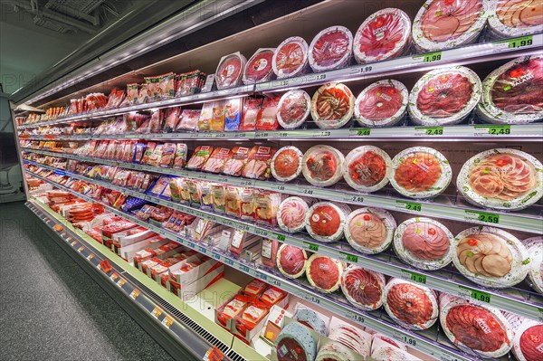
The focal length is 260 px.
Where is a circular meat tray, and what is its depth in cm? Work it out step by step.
Pixel: (490, 257)
Edge pixels: (453, 244), (528, 270)
Apparent size = √((528 − 453)² + (270 − 244)²) = 79 px
Actual size ≈ 22.0 cm
Depth = focal length × actual size / apparent size = 260 × 22.0 / 79 = 72.4 cm
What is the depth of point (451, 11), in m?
0.737
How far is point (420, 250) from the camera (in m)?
0.813
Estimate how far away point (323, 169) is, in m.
0.992
